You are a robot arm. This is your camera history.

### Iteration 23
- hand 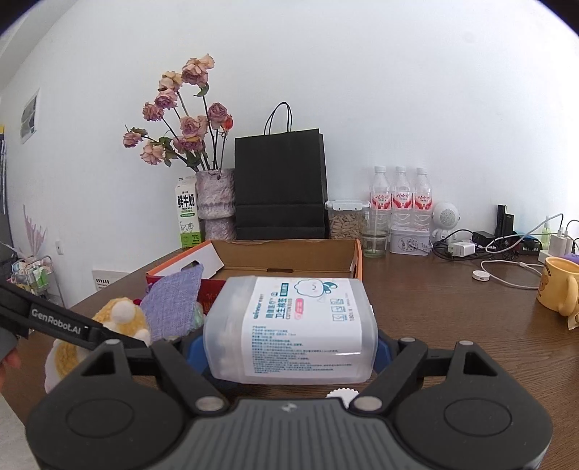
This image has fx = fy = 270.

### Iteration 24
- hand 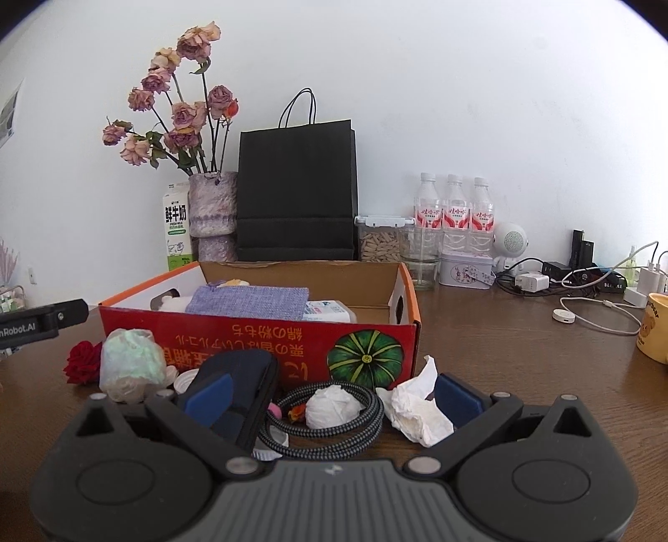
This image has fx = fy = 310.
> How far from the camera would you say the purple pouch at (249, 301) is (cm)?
The distance from the camera to the purple pouch at (249, 301) is 31.5 cm.
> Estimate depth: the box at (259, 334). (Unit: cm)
The depth of the box at (259, 334) is 24.4 cm.
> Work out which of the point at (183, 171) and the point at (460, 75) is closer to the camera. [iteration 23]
Depth-wise, of the point at (183, 171) and the point at (460, 75), the nearer is the point at (460, 75).
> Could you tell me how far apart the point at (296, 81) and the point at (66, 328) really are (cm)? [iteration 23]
The distance separating the point at (296, 81) and the point at (66, 328) is roughly 86.5 cm.
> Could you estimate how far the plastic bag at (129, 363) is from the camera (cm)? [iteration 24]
The range from the camera to the plastic bag at (129, 363) is 20.4 cm.
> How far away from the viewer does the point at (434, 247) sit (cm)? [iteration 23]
The point at (434, 247) lies at roughly 67.0 cm from the camera.
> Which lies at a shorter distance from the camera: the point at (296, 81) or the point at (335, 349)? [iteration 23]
In the comparison between the point at (296, 81) and the point at (335, 349), the closer to the camera is the point at (335, 349).
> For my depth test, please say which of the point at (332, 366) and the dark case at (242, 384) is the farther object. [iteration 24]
Between the point at (332, 366) and the dark case at (242, 384), the object deeper in the scene is the point at (332, 366).
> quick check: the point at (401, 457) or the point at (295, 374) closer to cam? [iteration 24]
Measured from the camera, the closer of the point at (401, 457) and the point at (295, 374) is the point at (401, 457).
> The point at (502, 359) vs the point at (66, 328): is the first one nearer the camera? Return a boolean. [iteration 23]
false
